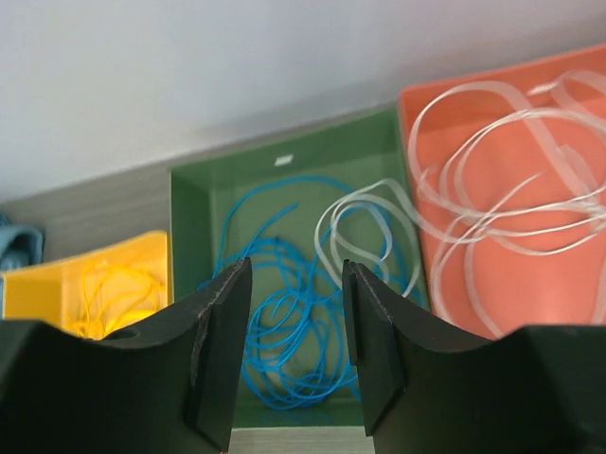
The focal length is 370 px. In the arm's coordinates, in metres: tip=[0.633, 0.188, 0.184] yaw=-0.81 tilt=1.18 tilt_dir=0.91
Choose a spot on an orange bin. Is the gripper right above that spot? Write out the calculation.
Orange bin: pixel (523, 288)
Where the gripper would land: (367, 301)
Error right in the picture ~ 0.108 m
Error up in the picture ~ 0.006 m
Picture right, in the arm's axes = (cos(yaw), sin(yaw)) = (cos(-0.81), sin(-0.81)) = (0.689, -0.724)
Picture up, in the arm's axes = (-sin(yaw), cos(yaw)) = (0.724, 0.689)
Move = error right * picture right + error up * picture up = 0.108 * (0.689, -0.724) + 0.006 * (0.724, 0.689) = (0.079, -0.074) m
Goal = tip + move = (0.633, 0.188) + (0.079, -0.074) = (0.712, 0.114) m
Distance to move = sqrt(0.079**2 + (-0.074)**2) = 0.108 m
Lined up (within 0.02 m)? 0.108 >= 0.02, so no
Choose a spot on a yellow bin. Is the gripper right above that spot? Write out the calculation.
Yellow bin: pixel (51, 292)
Where the gripper would land: (367, 301)
Error right in the picture ~ -0.313 m
Error up in the picture ~ 0.014 m
Picture right, in the arm's axes = (cos(yaw), sin(yaw)) = (cos(-0.81), sin(-0.81)) = (0.689, -0.724)
Picture up, in the arm's axes = (-sin(yaw), cos(yaw)) = (0.724, 0.689)
Move = error right * picture right + error up * picture up = -0.313 * (0.689, -0.724) + 0.014 * (0.724, 0.689) = (-0.206, 0.236) m
Goal = tip + move = (0.633, 0.188) + (-0.206, 0.236) = (0.427, 0.424) m
Distance to move = sqrt((-0.206)**2 + 0.236**2) = 0.313 m
Lined up (within 0.02 m)? 0.313 >= 0.02, so no
